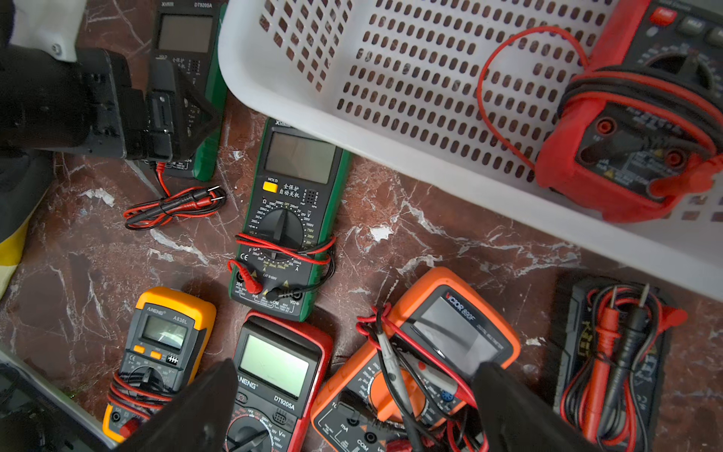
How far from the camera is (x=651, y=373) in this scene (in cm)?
17.8

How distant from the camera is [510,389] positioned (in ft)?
0.251

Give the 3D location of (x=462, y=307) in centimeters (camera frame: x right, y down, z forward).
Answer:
(7.8, 5.4, 18.0)

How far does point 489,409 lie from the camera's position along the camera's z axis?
87 mm

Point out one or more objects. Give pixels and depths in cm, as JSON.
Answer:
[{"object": "orange meter", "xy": [422, 364], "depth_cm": 18.1}, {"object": "red multimeter", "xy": [634, 129], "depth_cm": 15.2}, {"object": "red meter", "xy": [273, 375], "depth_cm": 22.9}]

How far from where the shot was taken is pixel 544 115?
21.4 centimetres

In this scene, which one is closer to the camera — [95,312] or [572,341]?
[572,341]

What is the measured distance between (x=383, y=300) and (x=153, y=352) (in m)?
0.228

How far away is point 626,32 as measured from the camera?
0.157m

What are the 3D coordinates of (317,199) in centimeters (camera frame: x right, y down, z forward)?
(-3.1, -2.3, 22.5)

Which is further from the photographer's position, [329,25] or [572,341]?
[329,25]

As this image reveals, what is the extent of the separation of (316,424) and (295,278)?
4.51 inches

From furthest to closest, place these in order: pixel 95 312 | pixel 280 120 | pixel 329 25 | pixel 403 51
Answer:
pixel 95 312
pixel 403 51
pixel 329 25
pixel 280 120

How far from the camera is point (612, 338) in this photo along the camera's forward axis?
0.556 feet

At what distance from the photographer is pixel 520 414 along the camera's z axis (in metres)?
0.071

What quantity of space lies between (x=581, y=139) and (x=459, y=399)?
183 mm

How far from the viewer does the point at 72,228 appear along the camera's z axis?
317mm

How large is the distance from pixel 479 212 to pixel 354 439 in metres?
0.208
